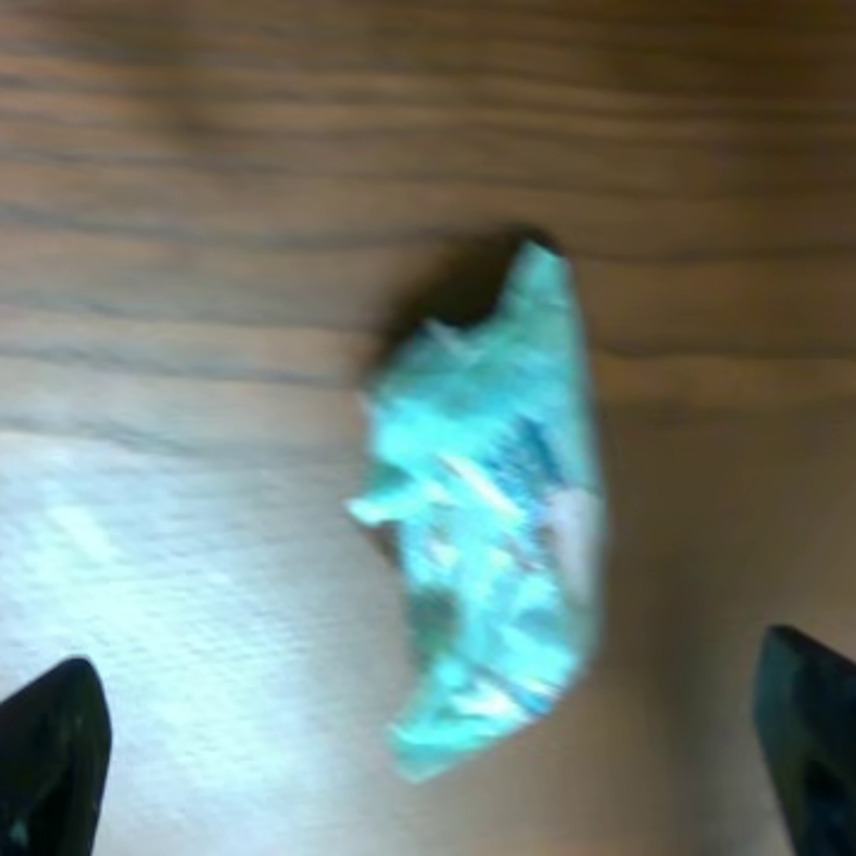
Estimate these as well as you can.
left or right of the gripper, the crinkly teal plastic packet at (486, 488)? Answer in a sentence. I'd say right.
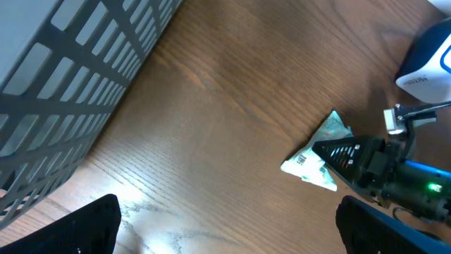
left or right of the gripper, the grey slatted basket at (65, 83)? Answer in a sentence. I'd say left.
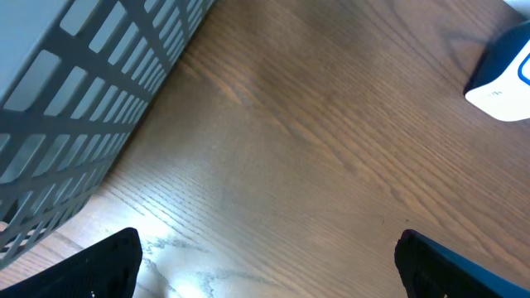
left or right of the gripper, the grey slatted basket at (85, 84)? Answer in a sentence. I'd say left.
